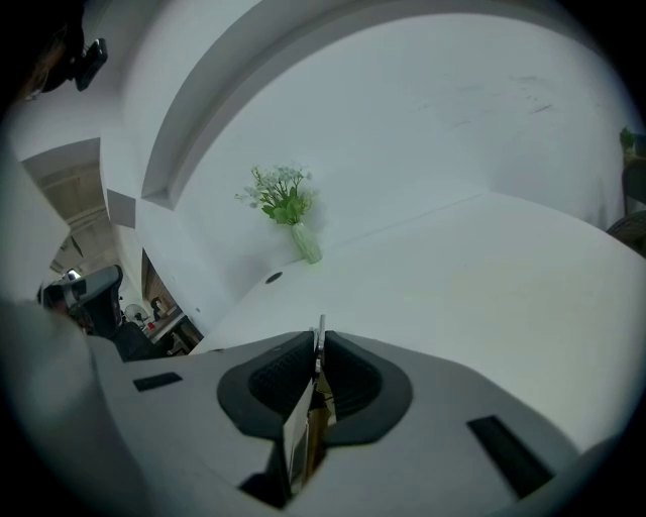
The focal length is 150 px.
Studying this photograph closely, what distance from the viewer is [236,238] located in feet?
2.014

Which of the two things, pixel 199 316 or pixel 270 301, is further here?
pixel 199 316

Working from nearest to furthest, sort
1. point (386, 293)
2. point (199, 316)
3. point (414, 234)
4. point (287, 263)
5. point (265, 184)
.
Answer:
1. point (386, 293)
2. point (265, 184)
3. point (414, 234)
4. point (287, 263)
5. point (199, 316)

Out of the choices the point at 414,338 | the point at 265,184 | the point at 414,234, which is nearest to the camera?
the point at 414,338

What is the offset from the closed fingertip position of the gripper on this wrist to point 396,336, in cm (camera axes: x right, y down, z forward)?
(10.2, 5.0, 6.8)

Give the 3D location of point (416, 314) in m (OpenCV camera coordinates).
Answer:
(0.129, 0.078, 0.183)

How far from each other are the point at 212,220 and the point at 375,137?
728 millimetres

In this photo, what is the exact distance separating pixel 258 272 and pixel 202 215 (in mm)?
408

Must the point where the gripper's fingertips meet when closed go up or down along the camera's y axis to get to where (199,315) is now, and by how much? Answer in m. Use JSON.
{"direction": "down", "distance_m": 0.300}

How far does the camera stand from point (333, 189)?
0.410m

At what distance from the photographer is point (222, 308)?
0.846 m

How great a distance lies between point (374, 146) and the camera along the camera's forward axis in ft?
1.071

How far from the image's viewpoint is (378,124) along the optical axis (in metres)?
0.297

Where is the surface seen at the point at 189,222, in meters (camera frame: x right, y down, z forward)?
(-0.750, -0.196, 0.685)

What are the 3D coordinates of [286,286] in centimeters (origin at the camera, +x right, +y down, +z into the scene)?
(-10.9, 8.5, 44.0)

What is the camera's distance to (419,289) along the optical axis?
21.6cm

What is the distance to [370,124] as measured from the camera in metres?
0.302

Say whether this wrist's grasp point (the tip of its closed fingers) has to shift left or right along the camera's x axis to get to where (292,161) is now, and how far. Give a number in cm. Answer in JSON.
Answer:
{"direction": "left", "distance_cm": 8.3}

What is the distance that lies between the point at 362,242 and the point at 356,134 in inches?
11.48

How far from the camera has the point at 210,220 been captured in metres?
0.619

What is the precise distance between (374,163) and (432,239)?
23.7cm

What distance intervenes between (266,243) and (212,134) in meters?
0.501

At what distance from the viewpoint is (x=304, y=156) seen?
1.269 ft

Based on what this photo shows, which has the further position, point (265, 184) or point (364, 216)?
point (364, 216)

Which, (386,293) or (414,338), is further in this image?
(386,293)

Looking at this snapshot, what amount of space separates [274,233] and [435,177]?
53.5cm

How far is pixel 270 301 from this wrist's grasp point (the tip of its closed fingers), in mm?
345
